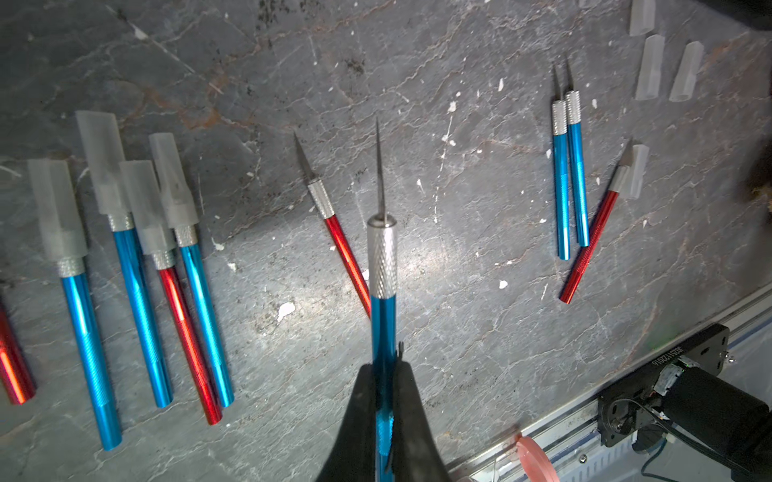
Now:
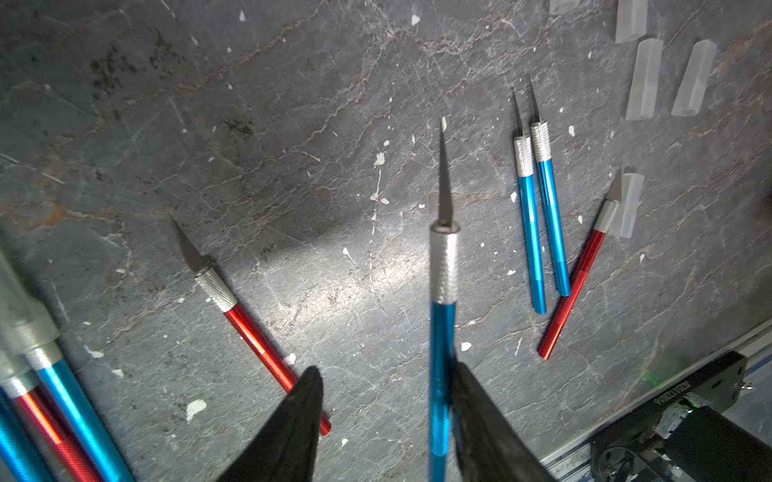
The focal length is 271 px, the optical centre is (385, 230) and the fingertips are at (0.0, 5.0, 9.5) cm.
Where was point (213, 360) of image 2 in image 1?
[306, 266]
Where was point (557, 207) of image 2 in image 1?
[582, 165]
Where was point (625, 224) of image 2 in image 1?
[634, 187]
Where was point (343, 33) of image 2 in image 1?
[437, 2]
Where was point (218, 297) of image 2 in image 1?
[322, 206]
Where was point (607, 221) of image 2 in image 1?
[620, 183]
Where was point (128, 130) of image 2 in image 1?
[276, 57]
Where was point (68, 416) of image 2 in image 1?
[194, 295]
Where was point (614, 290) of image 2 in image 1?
[622, 250]
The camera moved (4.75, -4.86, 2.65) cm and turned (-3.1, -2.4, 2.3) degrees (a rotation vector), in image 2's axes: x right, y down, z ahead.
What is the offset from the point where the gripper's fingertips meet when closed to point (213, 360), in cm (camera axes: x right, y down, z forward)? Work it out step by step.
Same point in image 1: (306, 266)
Lens distortion: small
With the camera's turn undone = (306, 266) rotated by (3.1, 2.4, -2.3) degrees = (320, 254)
Parallax in x = 320 − 213 = 107 px
Pixels from centre = 320 − 385 = -65 px
Depth = (focal length × move right − pixels from centre × move ahead) / parallax = (271 × 4.75 − (-65) × 2.65) / 107 = (1287.25 − (-172.25)) / 107 = 1459.5 / 107 = 13.6 cm
Right of the camera ≈ -8.7 cm
Down from the camera ≈ 6.1 cm
Offset = (right, down, depth) − fingertips = (-8.7, 6.1, 13.6) − (0.0, 5.0, 9.5) = (-8.7, 1.1, 4.1) cm
Between the fingers? no
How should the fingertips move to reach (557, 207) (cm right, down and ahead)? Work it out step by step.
Same point in image 1: (582, 165)
Lens distortion: small
With the camera's turn undone = (582, 165) rotated by (3.1, 2.4, -2.3) degrees = (600, 138)
Parallax in y = 138 − 207 = -69 px
Pixels from centre = 138 − 230 = -92 px
Depth = (focal length × move down − pixels from centre × move ahead) / parallax = (271 × (-4.86) − (-92) × 2.65) / (-69) = (-1317.06 − (-243.8)) / (-69) = -1073.26 / (-69) = 15.6 cm
Right of the camera = (x − centre x) × depth / focal length = (557 − 385) × 15.6 / 271 = 9.9 cm
Down from the camera = (y − centre y) × depth / focal length = (207 − 230) × 15.6 / 271 = -1.3 cm
Offset = (right, down, depth) − fingertips = (9.9, -1.3, 15.6) − (0.0, 5.0, 9.5) = (9.9, -6.3, 6.1) cm
Between the fingers? no
